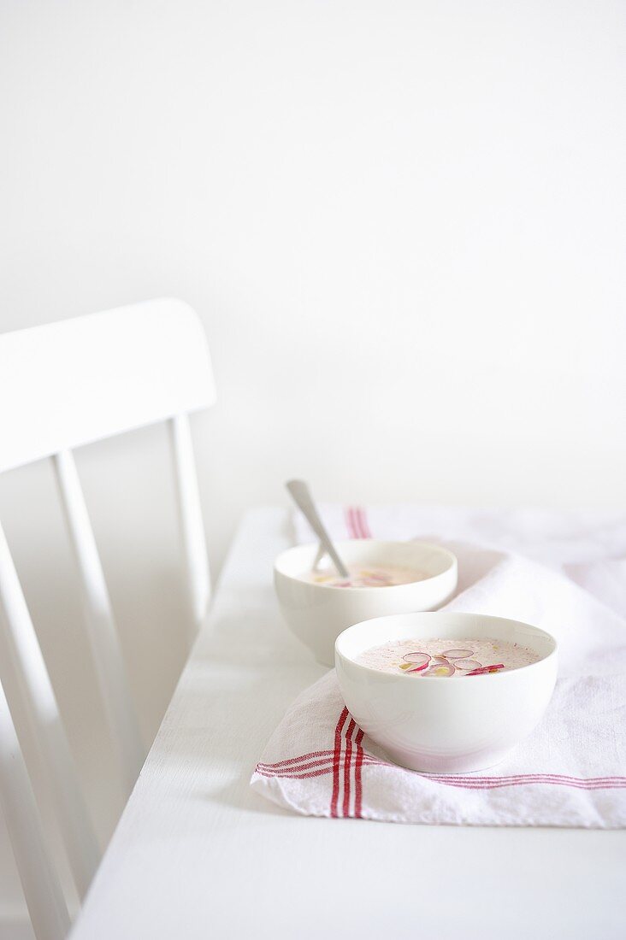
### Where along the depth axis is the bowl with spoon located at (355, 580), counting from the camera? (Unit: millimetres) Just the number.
1141

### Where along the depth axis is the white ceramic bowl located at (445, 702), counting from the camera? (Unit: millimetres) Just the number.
837

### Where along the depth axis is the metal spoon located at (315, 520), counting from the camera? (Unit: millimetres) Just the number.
1170

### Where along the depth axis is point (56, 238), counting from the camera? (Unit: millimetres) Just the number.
1590

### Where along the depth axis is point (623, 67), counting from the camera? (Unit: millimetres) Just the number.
1485

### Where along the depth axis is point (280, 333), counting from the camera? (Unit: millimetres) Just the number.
1604

